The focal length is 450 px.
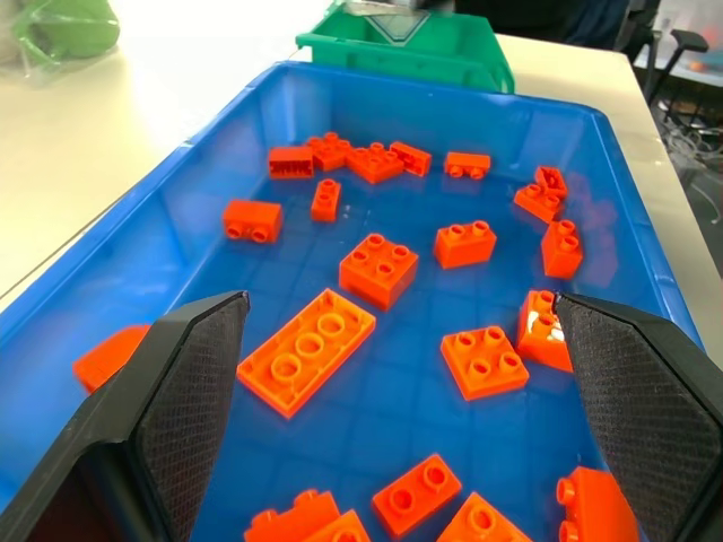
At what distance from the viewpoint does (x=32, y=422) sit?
0.152 m

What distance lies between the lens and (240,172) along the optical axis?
0.281m

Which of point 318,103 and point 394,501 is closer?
point 394,501

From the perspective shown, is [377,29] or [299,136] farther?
[377,29]

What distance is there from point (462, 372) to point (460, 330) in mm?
33

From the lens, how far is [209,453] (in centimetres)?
7.5

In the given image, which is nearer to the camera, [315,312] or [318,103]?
[315,312]

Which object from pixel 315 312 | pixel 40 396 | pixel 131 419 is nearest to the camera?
pixel 131 419

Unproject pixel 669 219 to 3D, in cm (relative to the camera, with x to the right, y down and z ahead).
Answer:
(20.4, -3.6, 29.2)

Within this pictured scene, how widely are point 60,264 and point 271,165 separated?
177mm

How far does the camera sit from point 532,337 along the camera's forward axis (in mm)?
205

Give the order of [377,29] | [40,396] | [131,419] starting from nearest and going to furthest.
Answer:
1. [131,419]
2. [40,396]
3. [377,29]

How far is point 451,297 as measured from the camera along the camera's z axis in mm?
244

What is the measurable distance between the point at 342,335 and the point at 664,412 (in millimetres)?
154

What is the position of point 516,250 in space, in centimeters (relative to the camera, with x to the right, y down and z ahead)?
(9.6, -1.4, 27.4)

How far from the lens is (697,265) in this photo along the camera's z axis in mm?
263

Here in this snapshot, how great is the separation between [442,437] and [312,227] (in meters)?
0.152

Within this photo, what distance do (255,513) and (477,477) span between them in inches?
3.36

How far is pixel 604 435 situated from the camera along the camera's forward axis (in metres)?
0.082

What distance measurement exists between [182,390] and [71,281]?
125mm

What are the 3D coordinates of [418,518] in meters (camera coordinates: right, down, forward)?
(0.020, 0.085, 0.152)

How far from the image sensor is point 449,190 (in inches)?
12.55

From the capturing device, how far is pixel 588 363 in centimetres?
8.8
